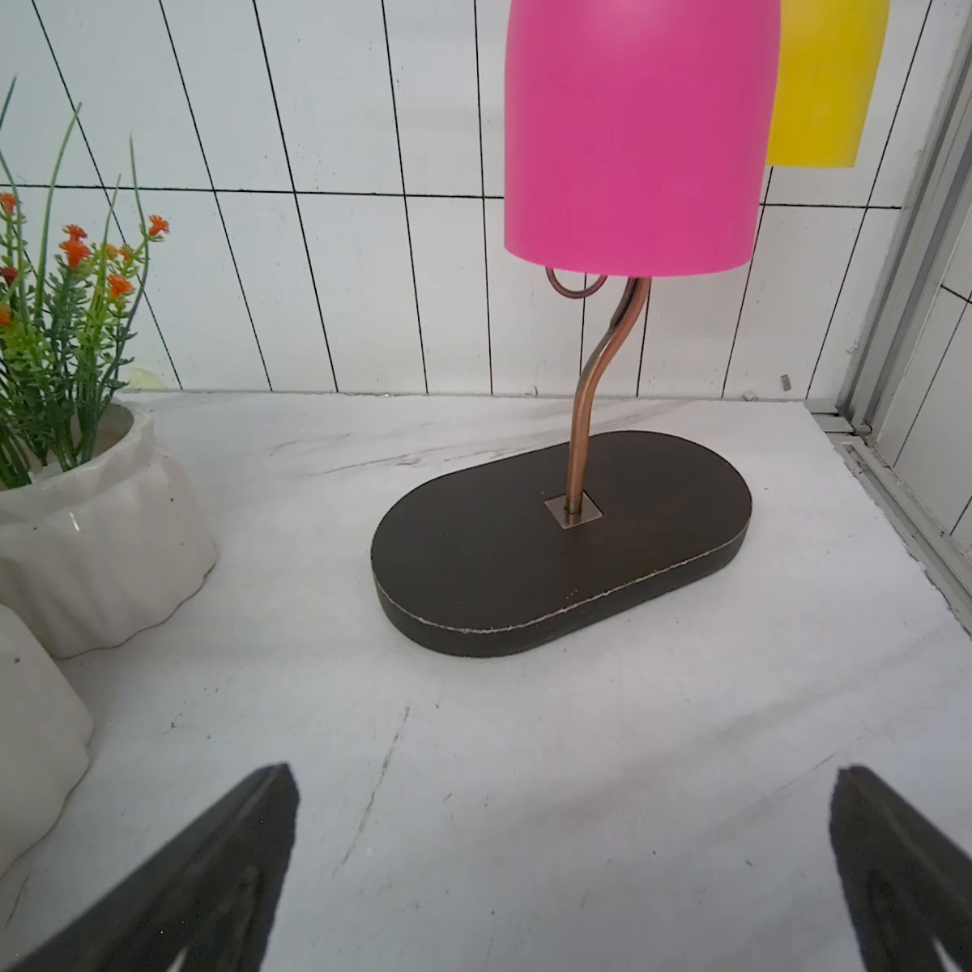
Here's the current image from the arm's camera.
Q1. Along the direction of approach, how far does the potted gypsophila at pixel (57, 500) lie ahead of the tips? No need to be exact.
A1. 126 millimetres

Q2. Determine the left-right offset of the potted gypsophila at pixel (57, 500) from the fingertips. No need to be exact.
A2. Left 202 millimetres

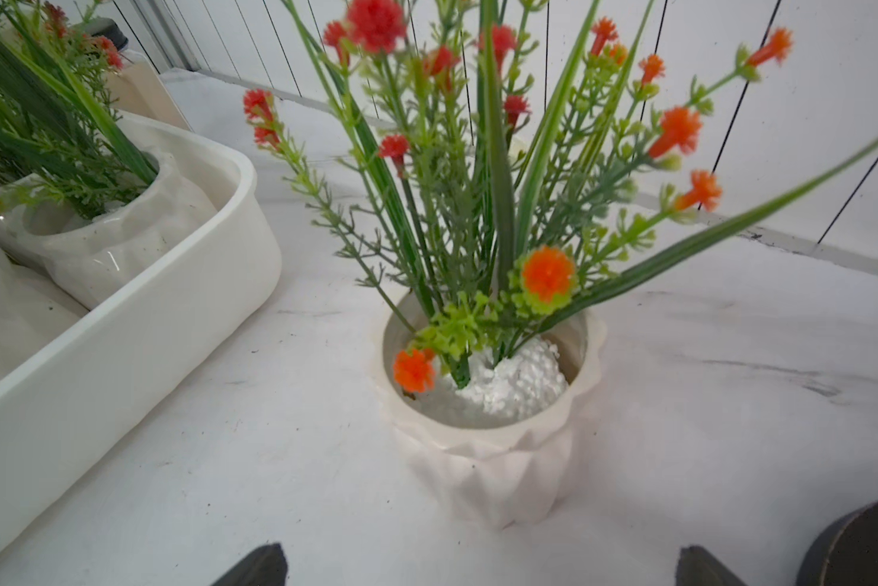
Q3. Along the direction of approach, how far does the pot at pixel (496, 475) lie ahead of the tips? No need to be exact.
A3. 34 millimetres

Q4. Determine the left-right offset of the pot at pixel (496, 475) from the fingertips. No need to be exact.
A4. Right 5 millimetres

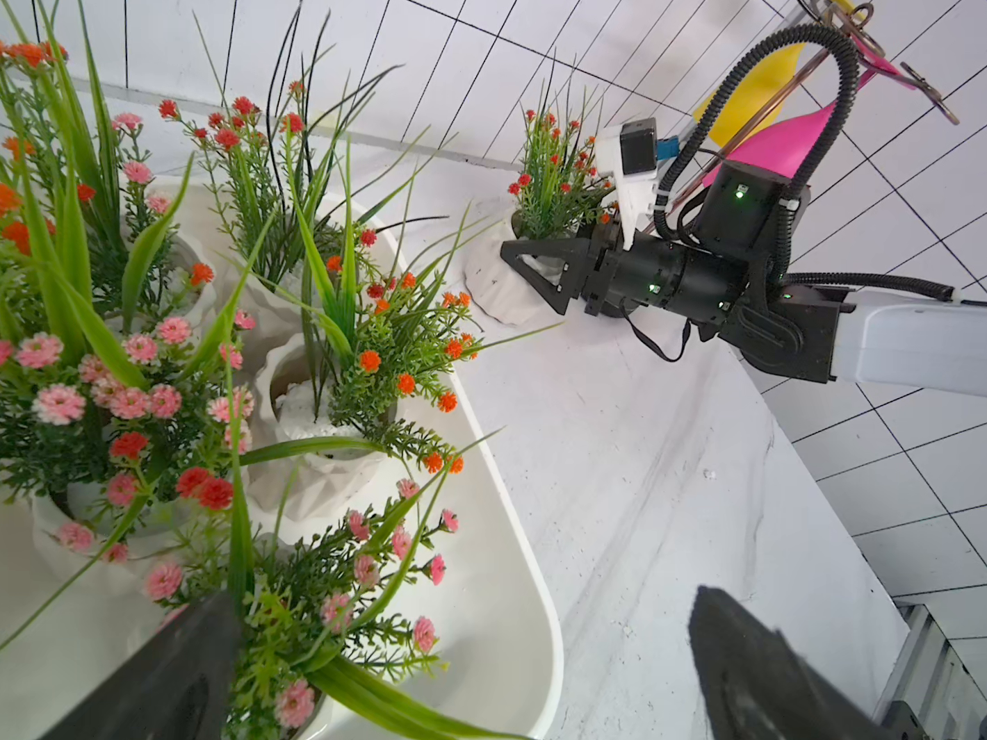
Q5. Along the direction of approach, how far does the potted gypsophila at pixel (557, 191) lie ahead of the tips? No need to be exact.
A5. 358 millimetres

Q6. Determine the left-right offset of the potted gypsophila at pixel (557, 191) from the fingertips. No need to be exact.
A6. Right 94 millimetres

